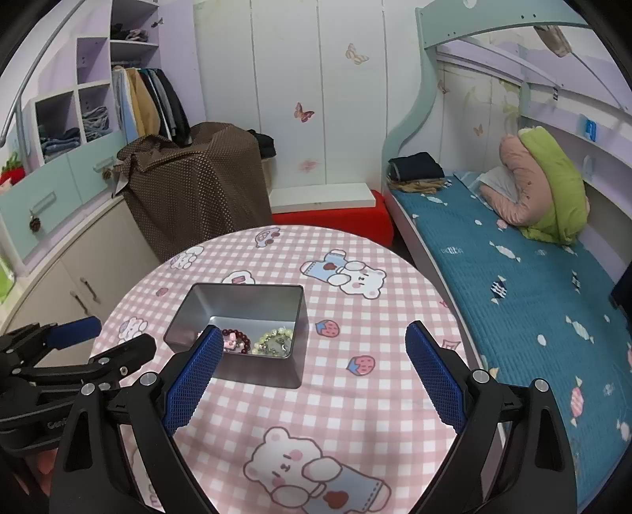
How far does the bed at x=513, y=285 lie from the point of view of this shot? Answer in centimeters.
Around 67.4 centimeters.
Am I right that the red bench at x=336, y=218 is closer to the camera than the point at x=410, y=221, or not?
no
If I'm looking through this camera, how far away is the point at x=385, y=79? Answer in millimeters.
That's 1146 millimeters.
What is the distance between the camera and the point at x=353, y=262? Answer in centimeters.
That's 40.6 centimeters.
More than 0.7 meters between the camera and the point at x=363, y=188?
yes
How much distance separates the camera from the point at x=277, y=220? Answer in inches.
That's 55.1 inches.
